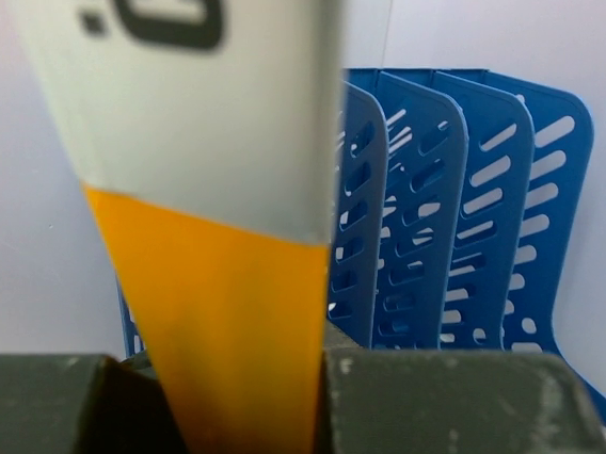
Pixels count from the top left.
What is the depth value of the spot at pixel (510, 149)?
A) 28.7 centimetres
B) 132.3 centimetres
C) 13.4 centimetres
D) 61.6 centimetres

A) 28.7 centimetres

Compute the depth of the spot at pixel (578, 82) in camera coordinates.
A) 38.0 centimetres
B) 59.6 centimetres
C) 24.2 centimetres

A) 38.0 centimetres

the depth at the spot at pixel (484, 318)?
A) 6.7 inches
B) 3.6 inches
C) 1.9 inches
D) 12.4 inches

D) 12.4 inches

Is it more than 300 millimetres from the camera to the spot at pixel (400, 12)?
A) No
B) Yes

B) Yes

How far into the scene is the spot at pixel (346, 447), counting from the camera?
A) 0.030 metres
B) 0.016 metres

A) 0.030 metres

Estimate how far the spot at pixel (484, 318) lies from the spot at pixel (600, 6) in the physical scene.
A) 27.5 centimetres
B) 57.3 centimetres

A) 27.5 centimetres

